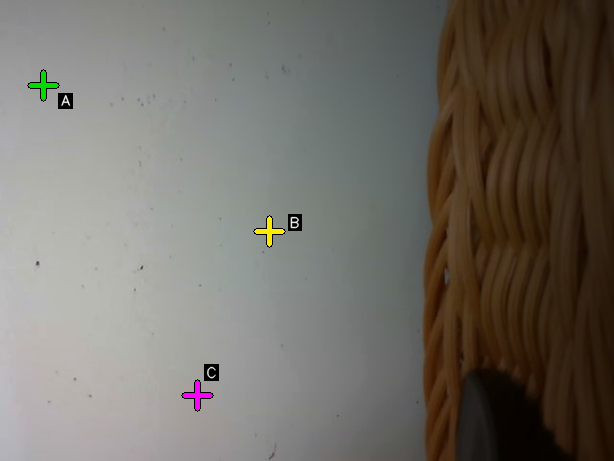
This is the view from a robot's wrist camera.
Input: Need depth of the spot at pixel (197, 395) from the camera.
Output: ~21 centimetres
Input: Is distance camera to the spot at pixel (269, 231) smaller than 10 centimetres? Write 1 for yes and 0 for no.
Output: 0
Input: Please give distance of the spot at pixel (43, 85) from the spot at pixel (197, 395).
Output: ~11 centimetres
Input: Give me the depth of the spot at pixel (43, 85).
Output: ~18 centimetres
